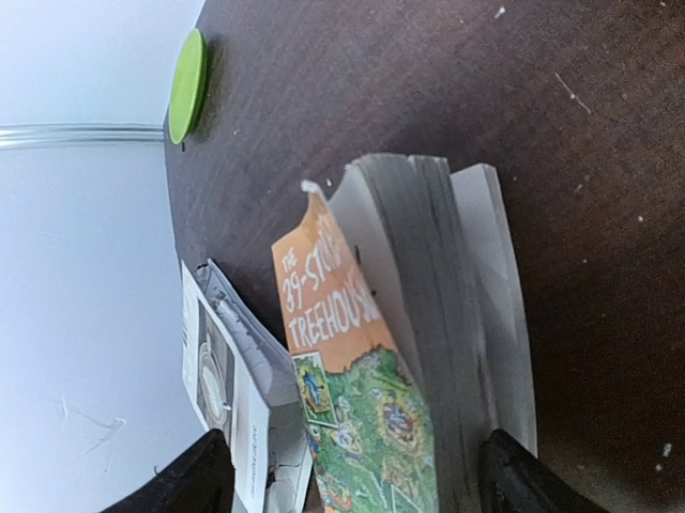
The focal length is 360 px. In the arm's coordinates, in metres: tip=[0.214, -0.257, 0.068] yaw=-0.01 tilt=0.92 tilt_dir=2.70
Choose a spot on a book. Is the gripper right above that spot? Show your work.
Book: at (408, 337)
Spot straight below the gripper: (388, 438)
Offset right in the picture ~ 0.008 m
Offset up in the picture ~ 0.035 m
Picture right, in the arm's axes = (cos(yaw), sin(yaw)) = (cos(-0.01), sin(-0.01)) = (1.000, -0.010)
Picture up, in the arm's axes = (-sin(yaw), cos(yaw)) = (0.010, 1.000)
Move = offset right * picture right + offset up * picture up = 0.008 * (1.000, -0.010) + 0.035 * (0.010, 1.000) = (0.008, 0.035) m
Goal = tip + move = (0.214, -0.257) + (0.008, 0.035) = (0.222, -0.222) m
Length of the move = sqrt(0.008**2 + 0.035**2) = 0.036 m
Lined up (within 0.02 m)? 0.036 >= 0.02, so no
